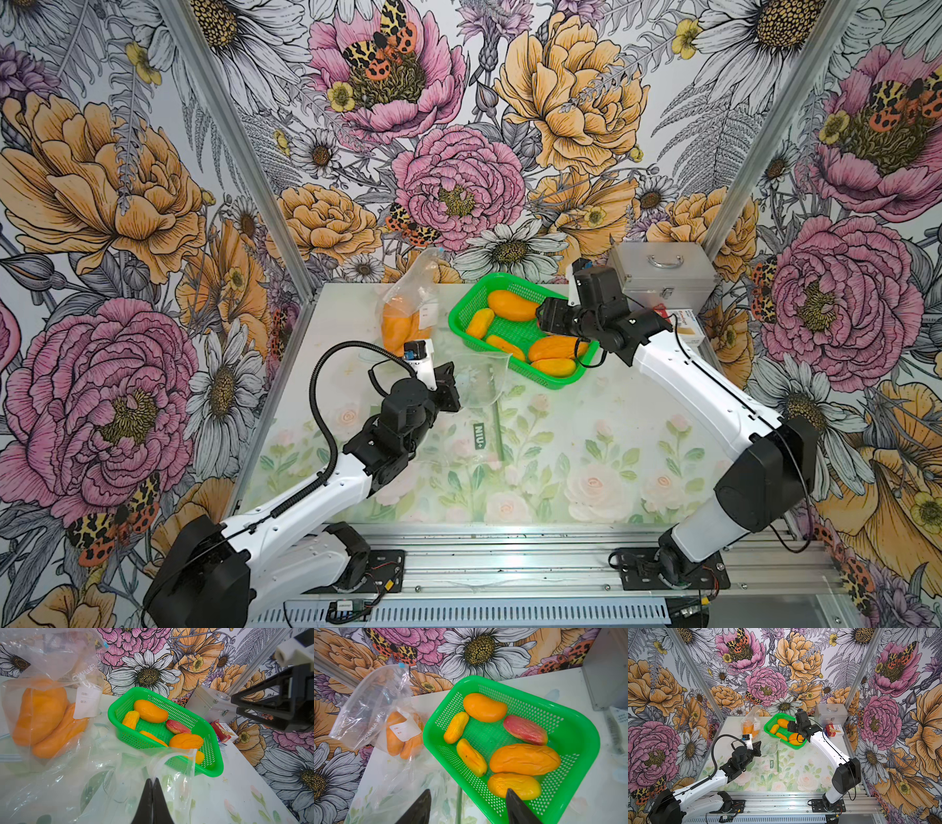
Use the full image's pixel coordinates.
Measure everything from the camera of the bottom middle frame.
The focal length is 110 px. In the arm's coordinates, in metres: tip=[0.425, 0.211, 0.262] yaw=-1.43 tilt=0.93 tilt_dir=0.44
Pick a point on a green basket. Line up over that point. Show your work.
Green basket: pixel (586, 723)
Where the gripper would land: (498, 786)
Gap right in the image: about 0.178 m
Gap up in the image: about 0.107 m
Image right, in the arm's axes = (cos(yaw), sin(yaw)) = (cos(-1.43), sin(-1.43)) = (0.140, -0.990)
Image up, in the arm's axes = (-sin(yaw), cos(yaw)) = (0.990, 0.140)
Move = gap right * image right + gap up * image up = 0.178 * (0.140, -0.990) + 0.107 * (0.990, 0.140) = (0.131, -0.161) m
Goal = tip + move = (0.425, 0.211) + (0.131, -0.161) = (0.556, 0.050) m
Length of the move = sqrt(0.131^2 + (-0.161)^2) = 0.208 m
Already lined up (within 0.02 m)? 0.208 >= 0.02, so no
